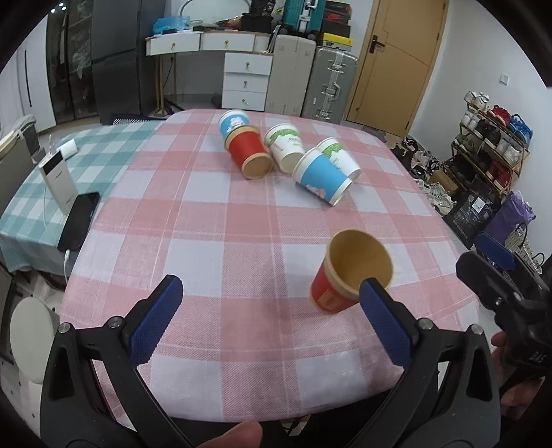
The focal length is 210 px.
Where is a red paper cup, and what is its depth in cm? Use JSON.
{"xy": [246, 148], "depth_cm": 33.8}
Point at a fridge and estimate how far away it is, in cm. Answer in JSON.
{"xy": [123, 73], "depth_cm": 109.4}
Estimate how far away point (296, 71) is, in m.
1.303
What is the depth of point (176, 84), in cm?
163.8
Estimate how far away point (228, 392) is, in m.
0.150
